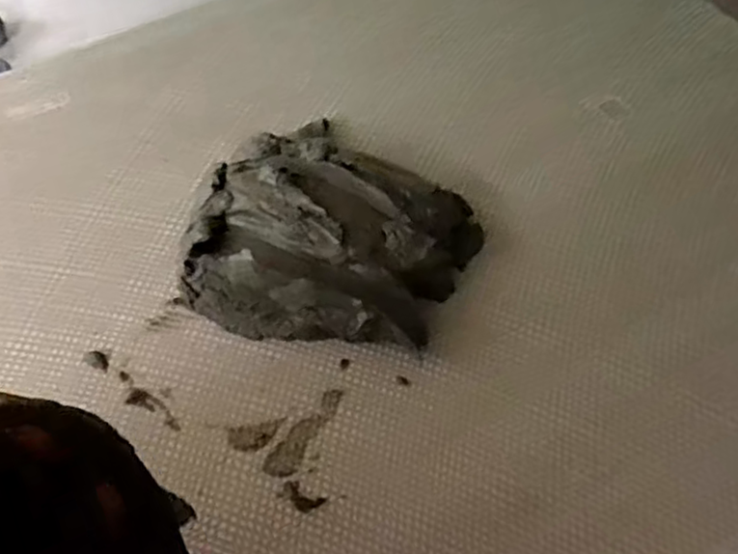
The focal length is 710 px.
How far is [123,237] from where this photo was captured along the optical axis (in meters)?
0.63

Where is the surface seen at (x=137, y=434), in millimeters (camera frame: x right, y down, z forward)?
(-175, 119, 537)

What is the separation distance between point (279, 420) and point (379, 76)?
401 mm

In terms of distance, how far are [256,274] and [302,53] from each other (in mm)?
320

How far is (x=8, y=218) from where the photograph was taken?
24.81 inches

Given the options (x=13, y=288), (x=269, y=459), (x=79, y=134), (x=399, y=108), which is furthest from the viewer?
(x=399, y=108)

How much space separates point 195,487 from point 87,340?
0.15 meters

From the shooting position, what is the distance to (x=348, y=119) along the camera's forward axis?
0.74 metres

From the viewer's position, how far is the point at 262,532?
1.677ft

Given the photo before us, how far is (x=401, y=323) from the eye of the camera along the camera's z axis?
578mm

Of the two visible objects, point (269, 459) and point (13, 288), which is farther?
point (13, 288)

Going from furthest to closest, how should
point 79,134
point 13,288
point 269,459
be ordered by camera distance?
point 79,134, point 13,288, point 269,459

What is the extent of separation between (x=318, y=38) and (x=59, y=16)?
2.482 feet

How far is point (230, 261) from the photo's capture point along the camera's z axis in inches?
21.61

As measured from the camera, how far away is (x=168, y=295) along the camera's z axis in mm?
605

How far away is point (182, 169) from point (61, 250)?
13.6cm

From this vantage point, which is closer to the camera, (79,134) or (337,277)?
(337,277)

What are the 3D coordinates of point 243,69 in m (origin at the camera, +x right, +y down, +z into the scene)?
(-0.132, -0.218, 0.734)

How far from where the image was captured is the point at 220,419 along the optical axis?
551 millimetres

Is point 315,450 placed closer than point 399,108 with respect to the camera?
Yes

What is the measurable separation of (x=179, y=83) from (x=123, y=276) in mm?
226

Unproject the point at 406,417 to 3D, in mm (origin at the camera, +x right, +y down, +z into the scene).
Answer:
(28, 108, 561)

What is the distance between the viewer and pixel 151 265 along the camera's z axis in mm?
621
